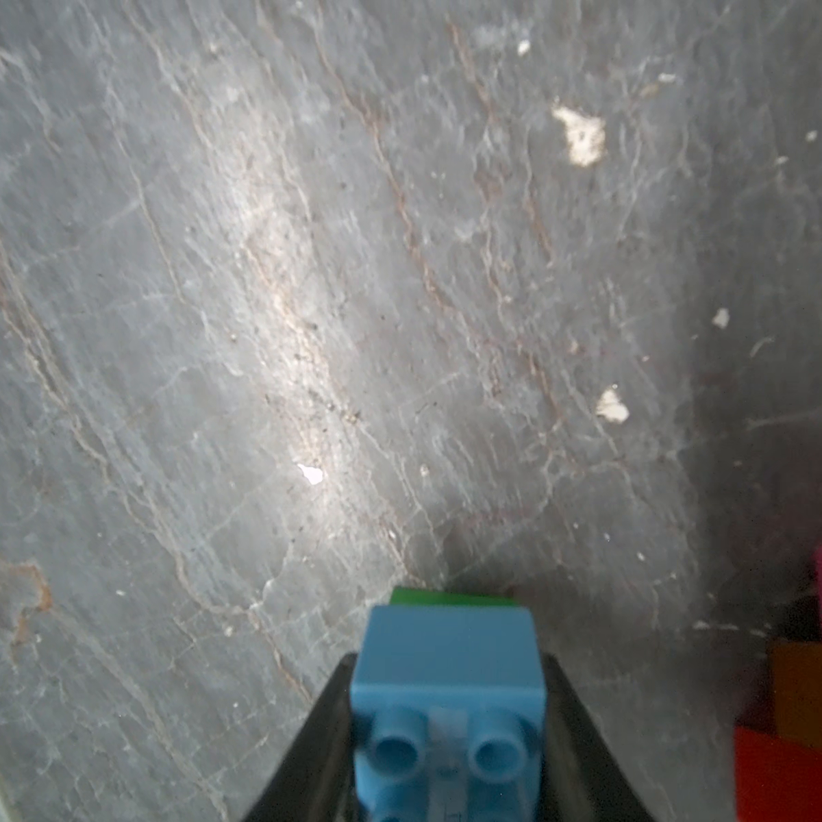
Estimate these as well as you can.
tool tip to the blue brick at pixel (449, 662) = 0.8 in
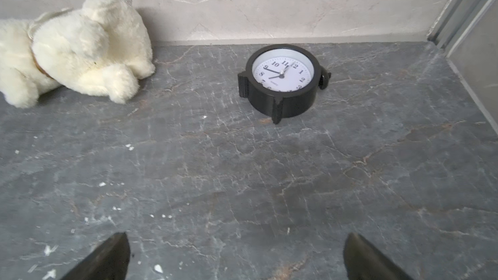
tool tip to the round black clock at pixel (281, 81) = 9.0 in
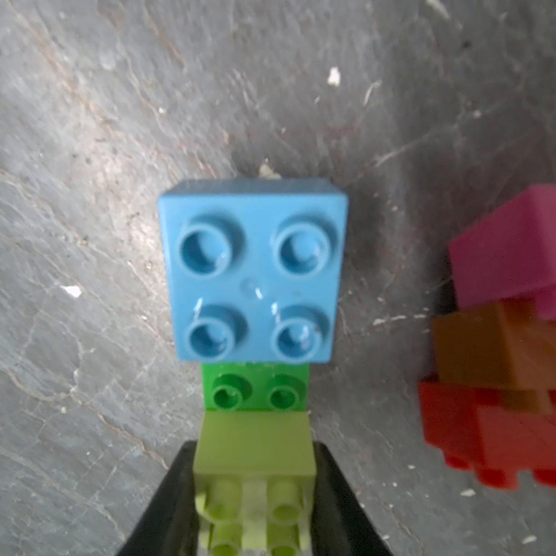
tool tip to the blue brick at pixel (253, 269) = 2.6 in
